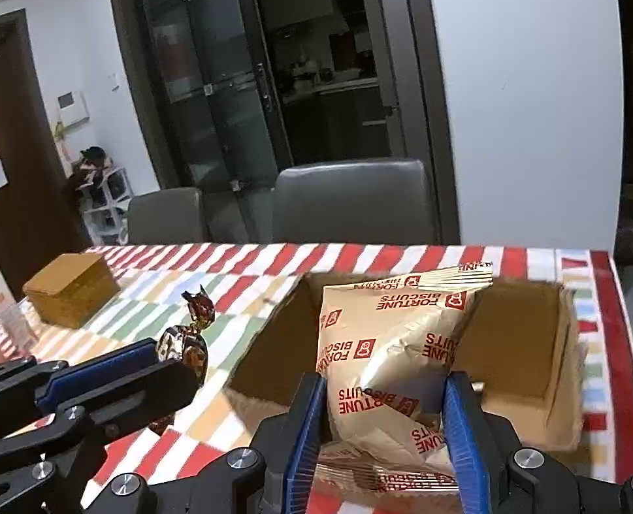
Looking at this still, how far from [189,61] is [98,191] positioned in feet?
2.967

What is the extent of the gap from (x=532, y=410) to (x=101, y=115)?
2.500 meters

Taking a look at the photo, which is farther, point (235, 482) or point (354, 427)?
point (354, 427)

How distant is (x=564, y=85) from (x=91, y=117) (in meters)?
2.449

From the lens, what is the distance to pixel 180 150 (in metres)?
2.057

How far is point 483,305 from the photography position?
0.984 feet

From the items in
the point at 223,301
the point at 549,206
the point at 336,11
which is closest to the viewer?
the point at 223,301

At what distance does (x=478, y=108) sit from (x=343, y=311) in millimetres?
1262

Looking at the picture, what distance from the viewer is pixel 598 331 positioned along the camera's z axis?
15.08 inches

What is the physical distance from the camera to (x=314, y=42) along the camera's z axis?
3586 millimetres

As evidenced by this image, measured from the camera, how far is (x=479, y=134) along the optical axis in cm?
121.1

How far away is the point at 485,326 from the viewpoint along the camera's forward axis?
0.310 meters

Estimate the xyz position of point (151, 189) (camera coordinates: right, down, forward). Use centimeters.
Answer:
(-95.3, -38.5, 216.0)

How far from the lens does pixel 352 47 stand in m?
3.448

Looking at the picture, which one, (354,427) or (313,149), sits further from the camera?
(313,149)

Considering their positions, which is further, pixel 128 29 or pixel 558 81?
pixel 128 29

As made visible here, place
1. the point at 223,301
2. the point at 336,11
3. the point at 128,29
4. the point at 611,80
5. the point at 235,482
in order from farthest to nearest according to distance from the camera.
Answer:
the point at 336,11 → the point at 128,29 → the point at 611,80 → the point at 223,301 → the point at 235,482

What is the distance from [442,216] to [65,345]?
1.276 m

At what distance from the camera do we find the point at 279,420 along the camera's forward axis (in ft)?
0.309

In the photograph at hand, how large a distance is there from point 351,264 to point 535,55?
923mm

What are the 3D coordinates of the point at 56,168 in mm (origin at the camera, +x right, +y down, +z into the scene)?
(-1581, -534, 2013)

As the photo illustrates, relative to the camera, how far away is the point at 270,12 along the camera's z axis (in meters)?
3.396

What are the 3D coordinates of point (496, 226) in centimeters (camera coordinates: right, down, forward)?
(64.8, -11.4, 135.5)
